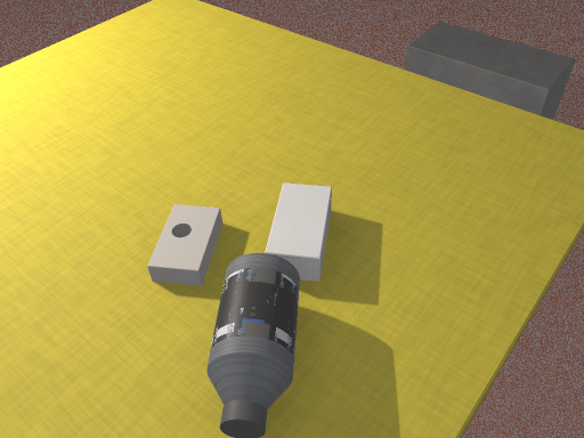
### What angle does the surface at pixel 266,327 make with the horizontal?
22°

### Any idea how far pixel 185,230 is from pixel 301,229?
11.5 cm

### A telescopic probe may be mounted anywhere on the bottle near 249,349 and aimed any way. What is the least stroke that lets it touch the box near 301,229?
2.3 cm

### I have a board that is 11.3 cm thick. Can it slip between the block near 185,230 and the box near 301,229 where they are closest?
no

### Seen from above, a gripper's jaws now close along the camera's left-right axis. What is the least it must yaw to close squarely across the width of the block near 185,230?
10°

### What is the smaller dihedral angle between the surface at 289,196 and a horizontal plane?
0°

